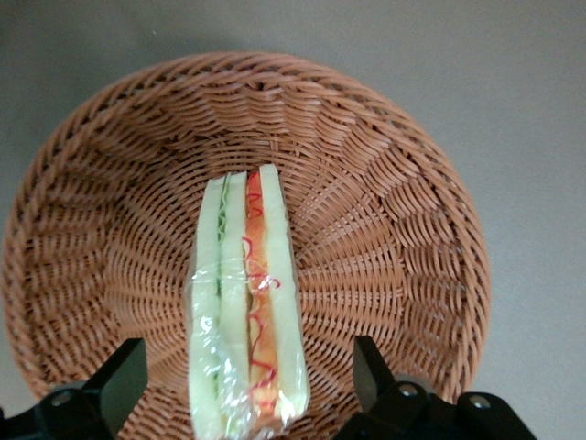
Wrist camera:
At which pixel can you see the sandwich, and how far away, in centimetres?

(245, 302), 17.6 cm

Say the depth of the basket at (403, 221).

23.0 cm from the camera.

